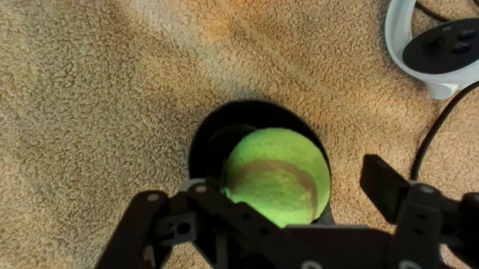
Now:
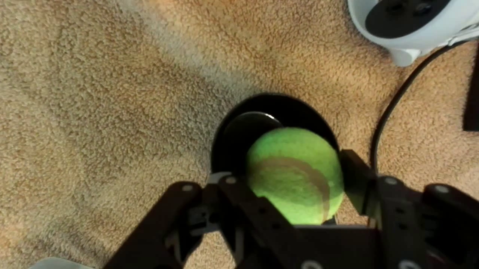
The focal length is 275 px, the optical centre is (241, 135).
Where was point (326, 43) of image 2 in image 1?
[366, 76]
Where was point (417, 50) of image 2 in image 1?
[456, 85]
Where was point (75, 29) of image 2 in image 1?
[132, 62]
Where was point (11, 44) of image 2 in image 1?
[71, 76]
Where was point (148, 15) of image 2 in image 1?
[201, 49]
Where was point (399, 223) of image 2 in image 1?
on the gripper
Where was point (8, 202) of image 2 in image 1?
[57, 235]
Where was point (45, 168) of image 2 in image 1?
[95, 199]
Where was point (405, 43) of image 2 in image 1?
[449, 78]
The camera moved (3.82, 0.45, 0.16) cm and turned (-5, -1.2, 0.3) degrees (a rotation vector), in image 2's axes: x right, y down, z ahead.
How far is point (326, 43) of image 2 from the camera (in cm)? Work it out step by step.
Match in image 1: (366, 76)
Lens distortion: small
Corrected for the turn = (366, 76) rotated by (5, 1.2, -0.3) degrees = (376, 49)
Parallax in x = 376 - 326 = 50 px
Pixels from centre = 376 - 241 = 135 px
Depth = (focal length * move right - pixels from centre * move ahead) / parallax = (275 * 3.82 - 135 * 0.16) / 50 = (1050.5 - 21.6) / 50 = 1028.9 / 50 = 20.6 cm
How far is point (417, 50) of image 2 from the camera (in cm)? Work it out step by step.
Match in image 1: (456, 85)
Lens distortion: small
Corrected for the turn = (456, 85) rotated by (5, 1.2, -0.3) degrees = (470, 57)
Parallax in x = 470 - 417 = 53 px
Pixels from centre = 470 - 241 = 229 px
Depth = (focal length * move right - pixels from centre * move ahead) / parallax = (275 * 3.82 - 229 * 0.16) / 53 = (1050.5 - 36.64) / 53 = 1013.86 / 53 = 19.1 cm
